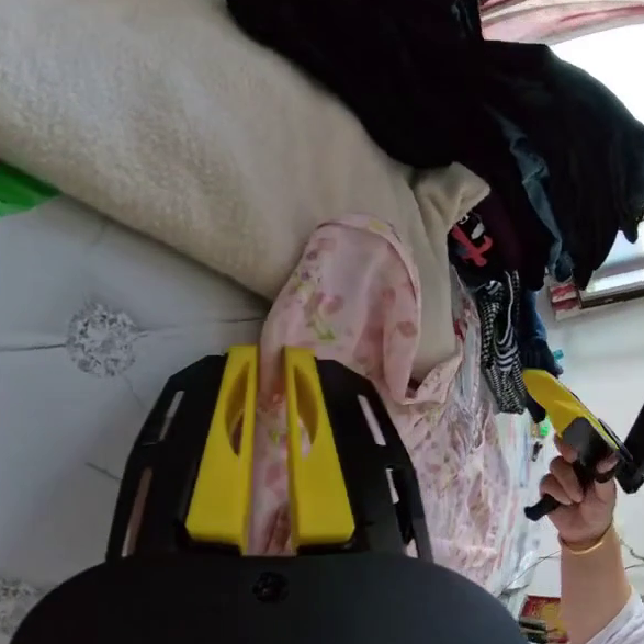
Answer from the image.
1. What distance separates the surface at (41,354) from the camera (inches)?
3.7in.
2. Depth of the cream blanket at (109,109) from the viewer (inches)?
4.3in.
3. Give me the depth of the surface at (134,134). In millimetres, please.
118mm.
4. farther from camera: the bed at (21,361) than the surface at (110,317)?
No.
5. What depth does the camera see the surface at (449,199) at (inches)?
14.5in.
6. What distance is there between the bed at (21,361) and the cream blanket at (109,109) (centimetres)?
12.6cm.
